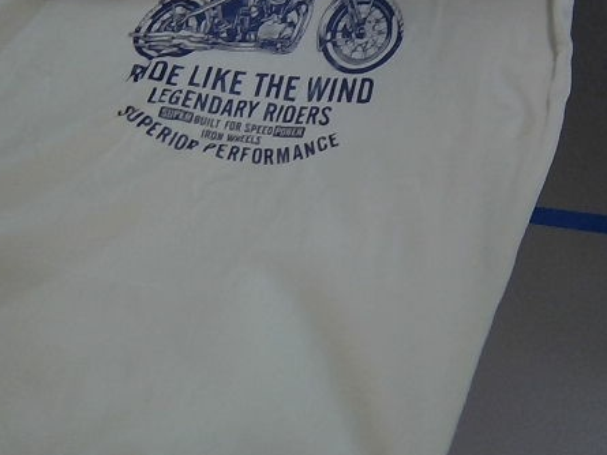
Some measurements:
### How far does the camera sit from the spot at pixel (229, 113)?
38.9 cm

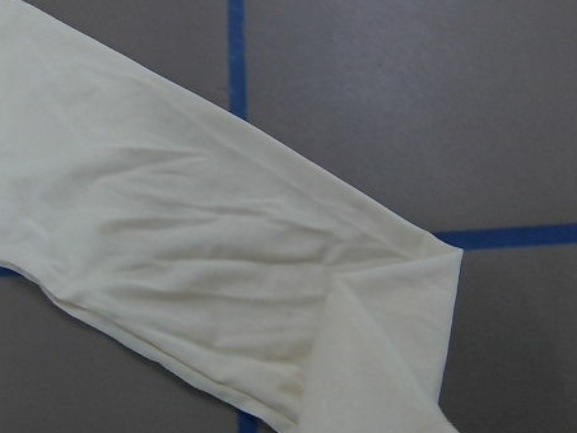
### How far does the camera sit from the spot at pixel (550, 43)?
32.3 cm

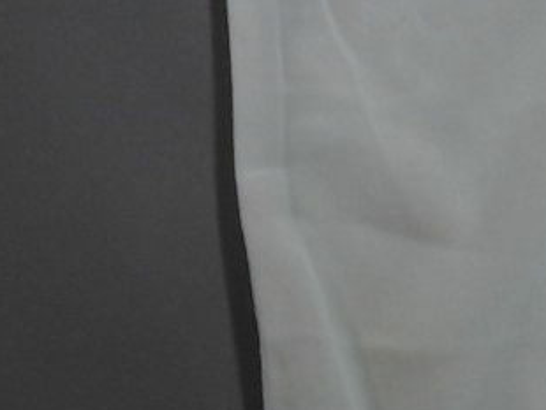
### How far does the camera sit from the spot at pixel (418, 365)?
16.3 cm

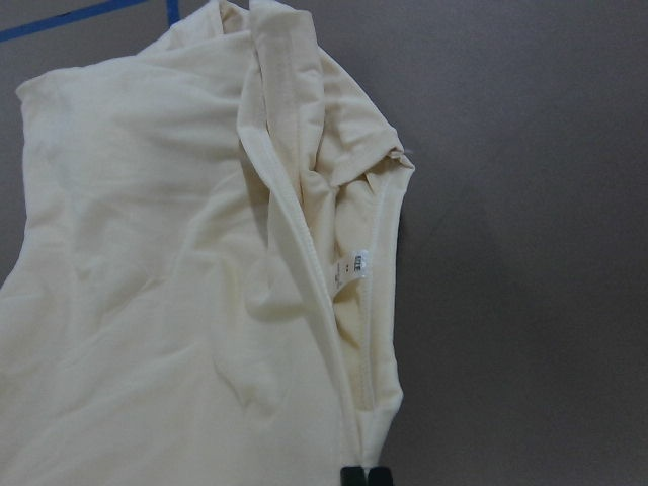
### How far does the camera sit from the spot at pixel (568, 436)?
27.5 cm

